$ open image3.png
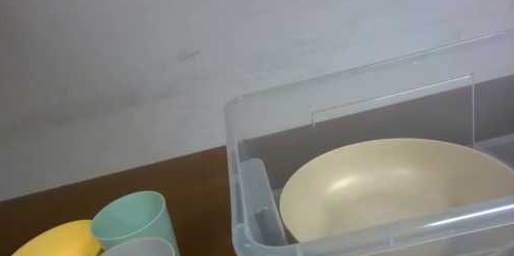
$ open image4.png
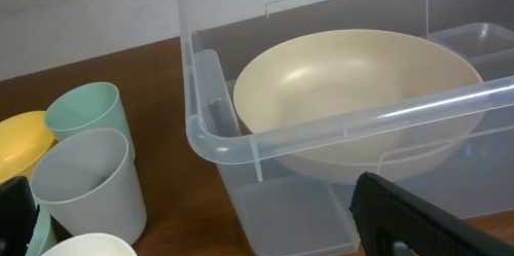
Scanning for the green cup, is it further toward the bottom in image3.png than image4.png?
Yes
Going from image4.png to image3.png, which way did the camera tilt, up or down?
Up
